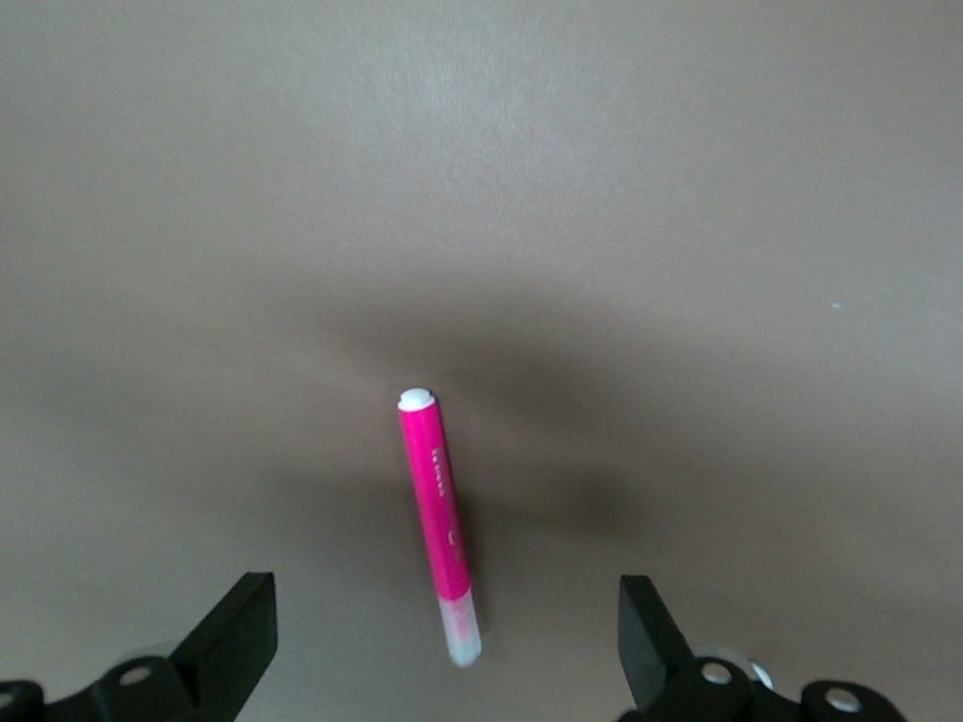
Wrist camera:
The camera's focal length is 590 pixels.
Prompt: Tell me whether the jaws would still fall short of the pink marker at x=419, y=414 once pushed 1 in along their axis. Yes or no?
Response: Yes

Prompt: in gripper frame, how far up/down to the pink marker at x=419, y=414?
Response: 3.6 cm up.

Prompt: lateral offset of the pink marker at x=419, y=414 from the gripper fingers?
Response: 1.7 cm to the left.

